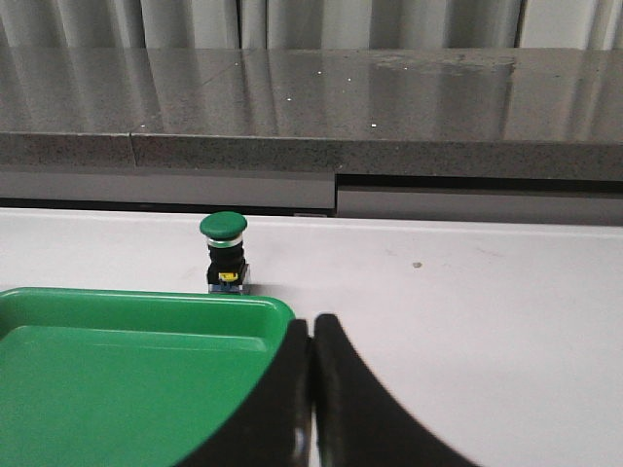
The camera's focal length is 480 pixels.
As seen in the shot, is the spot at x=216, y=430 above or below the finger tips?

below

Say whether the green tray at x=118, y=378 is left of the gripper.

yes

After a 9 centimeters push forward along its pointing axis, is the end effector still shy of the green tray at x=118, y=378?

yes

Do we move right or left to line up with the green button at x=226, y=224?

left

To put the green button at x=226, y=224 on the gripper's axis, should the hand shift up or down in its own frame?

down

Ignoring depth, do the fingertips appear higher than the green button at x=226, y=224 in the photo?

no

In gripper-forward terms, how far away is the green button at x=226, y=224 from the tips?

0.263 meters

